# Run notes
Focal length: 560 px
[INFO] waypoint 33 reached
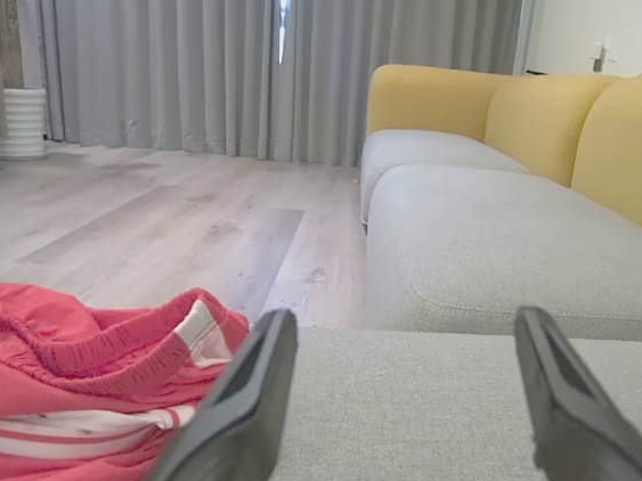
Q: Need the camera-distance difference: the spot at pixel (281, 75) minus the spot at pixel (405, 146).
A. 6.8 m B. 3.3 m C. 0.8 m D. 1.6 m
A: D.
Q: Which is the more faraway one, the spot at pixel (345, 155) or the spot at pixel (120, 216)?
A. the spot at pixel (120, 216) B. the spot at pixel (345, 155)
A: B.
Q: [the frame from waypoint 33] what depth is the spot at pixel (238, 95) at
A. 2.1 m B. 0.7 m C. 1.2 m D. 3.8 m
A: D.
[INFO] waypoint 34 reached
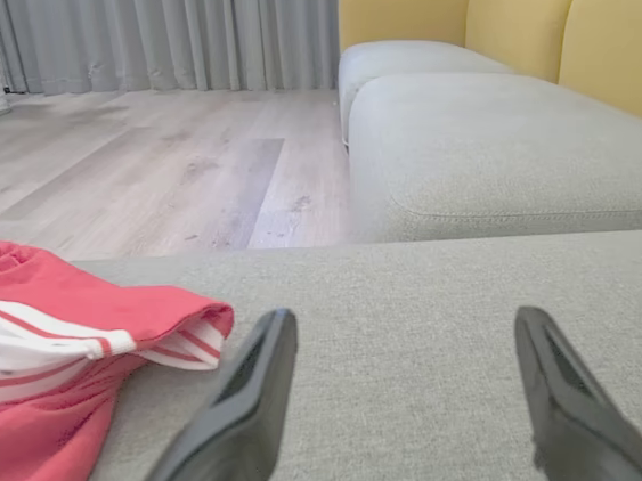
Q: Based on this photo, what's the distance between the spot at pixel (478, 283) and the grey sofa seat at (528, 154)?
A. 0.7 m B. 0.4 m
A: B.
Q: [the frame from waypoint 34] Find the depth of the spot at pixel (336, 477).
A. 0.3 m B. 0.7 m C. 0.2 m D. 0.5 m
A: C.
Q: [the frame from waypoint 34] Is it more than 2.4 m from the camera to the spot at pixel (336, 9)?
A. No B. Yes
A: B.
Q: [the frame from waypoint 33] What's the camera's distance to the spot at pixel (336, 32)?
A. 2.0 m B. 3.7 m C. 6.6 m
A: B.
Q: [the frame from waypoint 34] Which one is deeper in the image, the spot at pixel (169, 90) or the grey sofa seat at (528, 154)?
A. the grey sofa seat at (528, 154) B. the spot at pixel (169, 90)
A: B.
